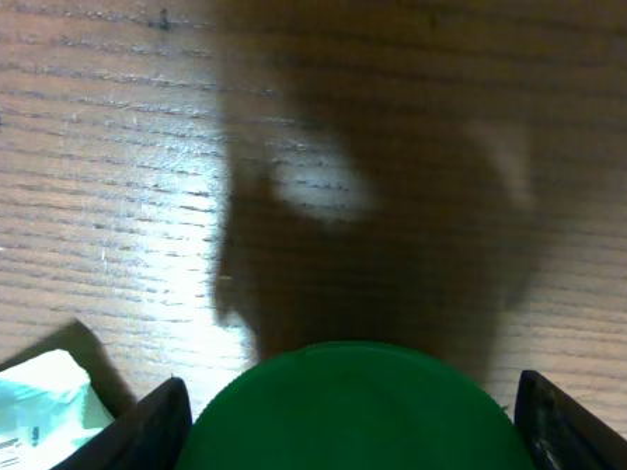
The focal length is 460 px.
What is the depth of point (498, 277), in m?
0.10
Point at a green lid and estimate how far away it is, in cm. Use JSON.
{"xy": [352, 423], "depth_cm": 7.6}
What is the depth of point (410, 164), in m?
0.09
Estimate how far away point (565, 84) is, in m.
0.08
